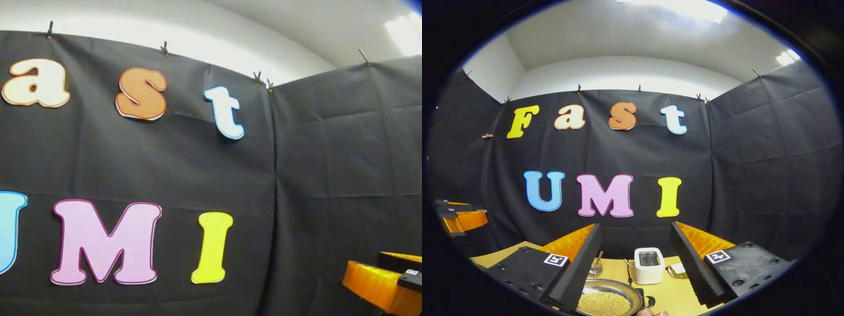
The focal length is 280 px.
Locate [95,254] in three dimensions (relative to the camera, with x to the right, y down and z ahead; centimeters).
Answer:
(-34.0, 33.8, 72.6)

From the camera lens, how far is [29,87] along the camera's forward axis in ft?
2.409

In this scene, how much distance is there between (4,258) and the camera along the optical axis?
1.812ft

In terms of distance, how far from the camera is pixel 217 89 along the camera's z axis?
3.755 feet

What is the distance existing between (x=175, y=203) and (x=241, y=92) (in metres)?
0.660

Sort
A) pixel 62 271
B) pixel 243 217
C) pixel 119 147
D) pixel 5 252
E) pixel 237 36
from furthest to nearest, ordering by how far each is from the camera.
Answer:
pixel 237 36
pixel 243 217
pixel 119 147
pixel 62 271
pixel 5 252

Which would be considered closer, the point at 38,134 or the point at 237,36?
the point at 38,134

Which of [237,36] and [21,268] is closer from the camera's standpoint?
[21,268]

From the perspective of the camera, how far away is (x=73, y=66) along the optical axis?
830mm

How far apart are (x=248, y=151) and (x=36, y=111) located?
840 mm

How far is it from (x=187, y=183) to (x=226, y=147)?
0.260 metres

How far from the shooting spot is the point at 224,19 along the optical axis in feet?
4.976

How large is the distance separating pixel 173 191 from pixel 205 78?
569 mm

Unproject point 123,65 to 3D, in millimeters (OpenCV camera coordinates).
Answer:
(-289, -402, 948)

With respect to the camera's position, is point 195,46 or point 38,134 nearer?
point 38,134

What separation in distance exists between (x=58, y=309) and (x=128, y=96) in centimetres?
86.3

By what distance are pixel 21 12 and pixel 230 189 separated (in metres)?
1.214

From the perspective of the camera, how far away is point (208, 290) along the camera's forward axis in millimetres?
936

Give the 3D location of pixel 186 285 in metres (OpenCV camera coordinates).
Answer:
(-0.052, 0.507, 0.884)

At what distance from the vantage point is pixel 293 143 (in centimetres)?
123.2

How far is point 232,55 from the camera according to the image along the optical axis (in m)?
1.392

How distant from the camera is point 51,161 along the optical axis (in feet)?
2.355

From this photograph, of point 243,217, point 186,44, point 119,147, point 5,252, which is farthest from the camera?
point 186,44
